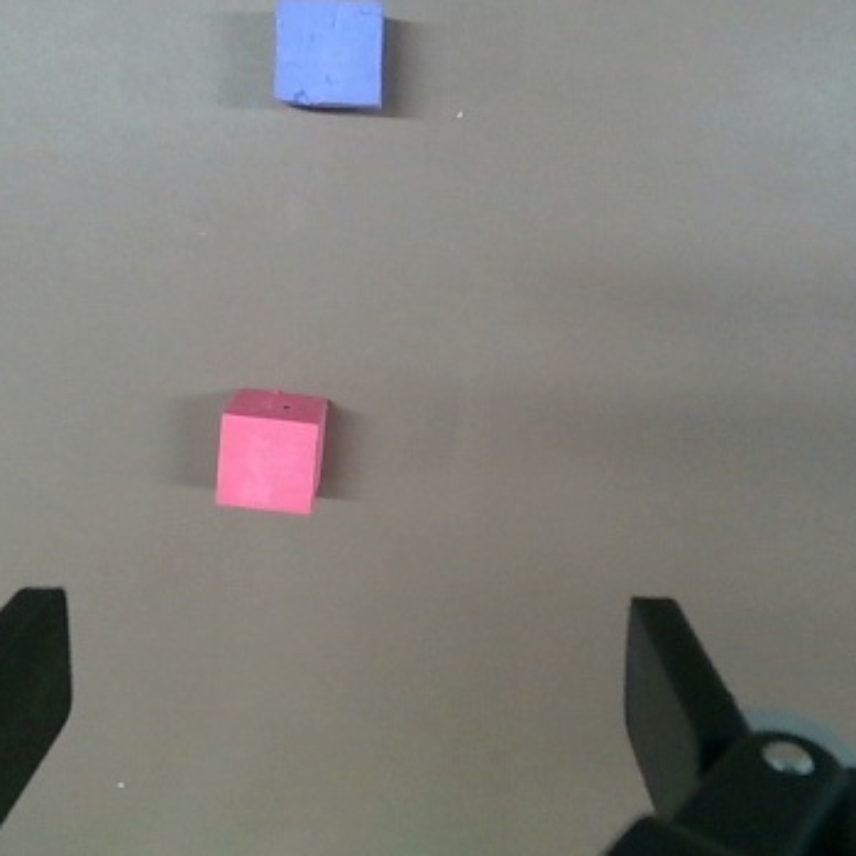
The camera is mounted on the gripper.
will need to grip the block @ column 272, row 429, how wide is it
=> 6.2 cm
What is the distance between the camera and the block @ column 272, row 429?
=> 58.3 cm
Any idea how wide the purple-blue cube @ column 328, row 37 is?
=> 5.9 cm
